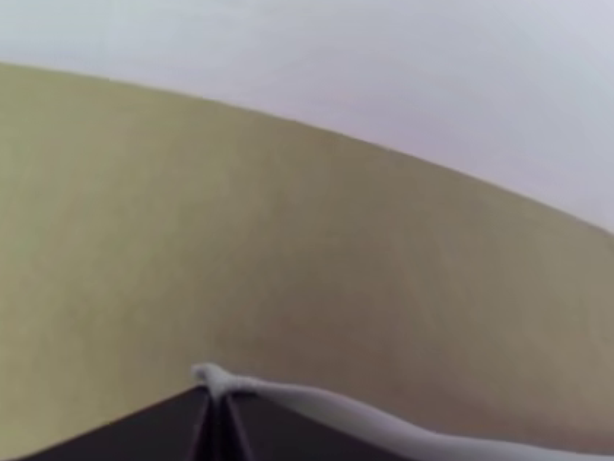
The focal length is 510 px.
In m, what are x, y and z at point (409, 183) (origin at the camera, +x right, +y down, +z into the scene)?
(0.060, -0.028, 0.291)

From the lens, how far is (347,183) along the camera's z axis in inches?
10.54

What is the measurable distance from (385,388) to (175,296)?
0.09m

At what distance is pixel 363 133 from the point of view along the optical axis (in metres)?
0.31

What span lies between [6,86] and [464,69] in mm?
253

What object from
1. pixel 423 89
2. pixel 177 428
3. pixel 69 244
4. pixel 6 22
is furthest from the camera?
pixel 423 89

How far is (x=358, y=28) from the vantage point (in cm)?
25.5

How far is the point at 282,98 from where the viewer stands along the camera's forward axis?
0.28 m

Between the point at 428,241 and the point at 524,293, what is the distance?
7.2 centimetres

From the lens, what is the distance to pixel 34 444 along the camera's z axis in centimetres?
13.4

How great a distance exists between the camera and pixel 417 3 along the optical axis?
24.4cm

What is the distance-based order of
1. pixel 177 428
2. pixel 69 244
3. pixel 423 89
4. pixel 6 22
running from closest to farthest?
pixel 177 428
pixel 69 244
pixel 6 22
pixel 423 89

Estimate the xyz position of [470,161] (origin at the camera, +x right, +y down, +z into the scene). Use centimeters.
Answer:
(11.3, -4.8, 33.4)

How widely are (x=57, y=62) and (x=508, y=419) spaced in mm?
298

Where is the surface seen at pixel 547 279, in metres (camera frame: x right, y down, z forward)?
(0.156, 0.028, 0.298)

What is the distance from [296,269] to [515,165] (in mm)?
209

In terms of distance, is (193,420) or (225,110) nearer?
(193,420)

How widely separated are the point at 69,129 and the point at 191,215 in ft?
0.24

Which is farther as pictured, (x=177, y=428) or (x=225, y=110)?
(x=225, y=110)

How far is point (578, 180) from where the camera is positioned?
360 mm

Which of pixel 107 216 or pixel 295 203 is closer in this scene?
pixel 107 216

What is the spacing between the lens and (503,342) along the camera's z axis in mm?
248

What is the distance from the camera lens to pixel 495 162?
33.9cm
